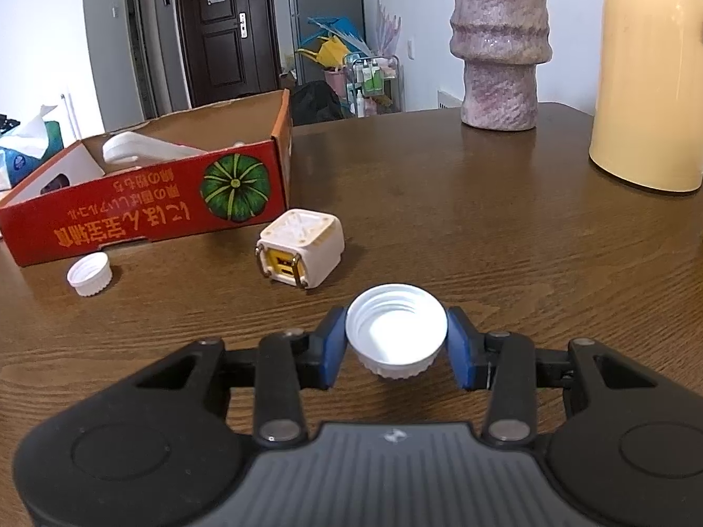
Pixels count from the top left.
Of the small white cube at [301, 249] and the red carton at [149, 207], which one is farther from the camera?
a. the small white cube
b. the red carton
b. the red carton
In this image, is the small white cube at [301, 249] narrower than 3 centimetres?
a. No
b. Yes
a. No
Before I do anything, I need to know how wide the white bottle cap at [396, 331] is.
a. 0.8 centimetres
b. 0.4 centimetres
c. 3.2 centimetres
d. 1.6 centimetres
c. 3.2 centimetres
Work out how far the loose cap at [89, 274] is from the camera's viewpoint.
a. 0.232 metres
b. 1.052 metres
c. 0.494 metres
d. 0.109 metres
a. 0.232 metres
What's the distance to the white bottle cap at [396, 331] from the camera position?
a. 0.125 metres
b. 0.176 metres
a. 0.125 metres
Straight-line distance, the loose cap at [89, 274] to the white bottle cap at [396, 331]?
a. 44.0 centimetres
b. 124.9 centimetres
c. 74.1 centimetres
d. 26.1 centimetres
d. 26.1 centimetres
